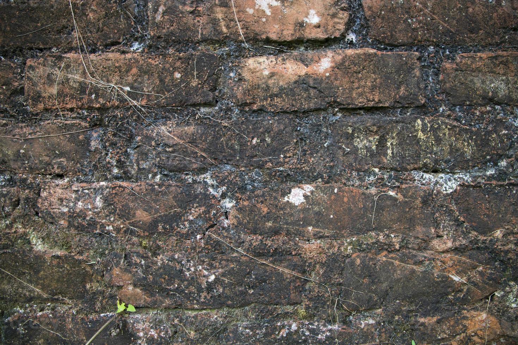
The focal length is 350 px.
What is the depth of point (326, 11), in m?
0.390
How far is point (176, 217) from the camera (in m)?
0.397
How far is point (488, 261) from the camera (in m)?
0.395
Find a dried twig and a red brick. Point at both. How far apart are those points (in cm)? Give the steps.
Dried twig: at (44, 328), depth ≈ 40.6 cm
Red brick: at (328, 80), depth ≈ 39.1 cm
Offset across the image ≈ 43.0 cm
Depth offset = 40.6 - 39.1 = 1.5 cm
Distance = √(offset across the image² + depth offset²) = √(43.0² + 1.5²) = 43.0 cm
